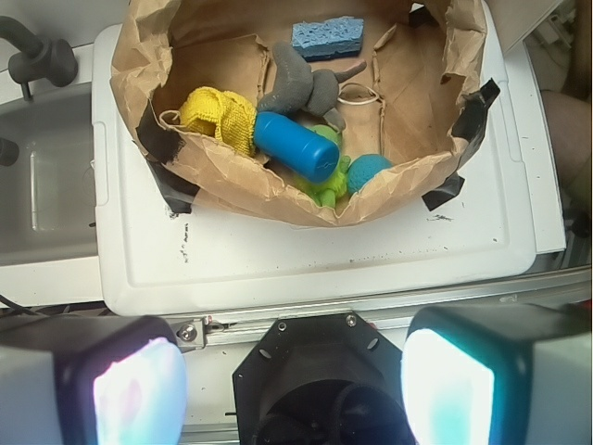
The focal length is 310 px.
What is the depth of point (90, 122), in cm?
32.4
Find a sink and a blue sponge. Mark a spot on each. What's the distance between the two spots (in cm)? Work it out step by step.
Sink: at (46, 185), depth ≈ 33.1 cm
Blue sponge: at (327, 36), depth ≈ 26.7 cm
Difference across the image ≈ 33.2 cm
Depth difference = 33.1 − 26.7 = 6.4 cm
Total distance = √(difference across the image² + depth difference²) = √(33.2² + 6.4²) = 33.8 cm
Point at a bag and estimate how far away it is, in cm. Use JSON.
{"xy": [278, 198], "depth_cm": 15.5}
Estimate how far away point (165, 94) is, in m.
0.287
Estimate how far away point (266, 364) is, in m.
0.253
